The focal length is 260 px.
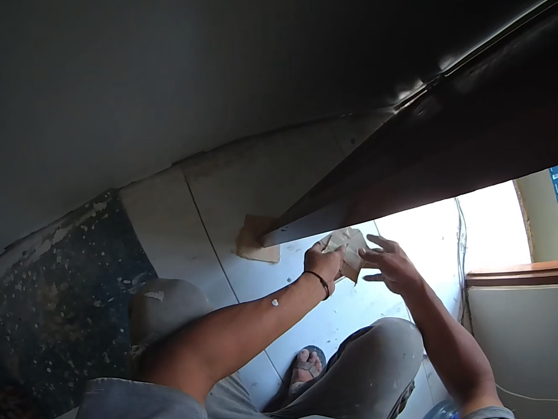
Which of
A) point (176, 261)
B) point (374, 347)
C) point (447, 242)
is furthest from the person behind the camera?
point (447, 242)

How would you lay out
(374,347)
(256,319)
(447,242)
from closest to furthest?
(256,319), (374,347), (447,242)

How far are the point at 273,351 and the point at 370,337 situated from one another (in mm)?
388

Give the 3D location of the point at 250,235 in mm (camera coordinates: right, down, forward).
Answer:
(-77, 70, 692)

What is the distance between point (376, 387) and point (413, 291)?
0.597ft

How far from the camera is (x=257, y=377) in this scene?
623mm

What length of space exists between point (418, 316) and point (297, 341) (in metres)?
0.396

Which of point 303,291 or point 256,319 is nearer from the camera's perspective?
point 256,319

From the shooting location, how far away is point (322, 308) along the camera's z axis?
0.717 m

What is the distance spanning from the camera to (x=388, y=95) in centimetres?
96.1

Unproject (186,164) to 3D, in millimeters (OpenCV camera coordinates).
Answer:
(-266, -129, 696)

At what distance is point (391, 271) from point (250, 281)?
38.1 cm

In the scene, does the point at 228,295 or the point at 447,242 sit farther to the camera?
the point at 447,242

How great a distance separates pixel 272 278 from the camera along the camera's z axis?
0.686m

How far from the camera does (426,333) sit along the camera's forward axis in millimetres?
368

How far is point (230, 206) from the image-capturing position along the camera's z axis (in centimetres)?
70.2

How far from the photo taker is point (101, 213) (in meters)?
0.589

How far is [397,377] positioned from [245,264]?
47.2cm

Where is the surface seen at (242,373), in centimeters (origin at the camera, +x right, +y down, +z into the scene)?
(-10.8, 45.8, 61.2)

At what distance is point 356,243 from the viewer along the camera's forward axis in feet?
1.749

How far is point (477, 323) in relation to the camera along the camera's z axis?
83.7cm

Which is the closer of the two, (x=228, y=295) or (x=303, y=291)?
(x=303, y=291)

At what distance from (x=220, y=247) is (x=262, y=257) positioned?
0.115 metres
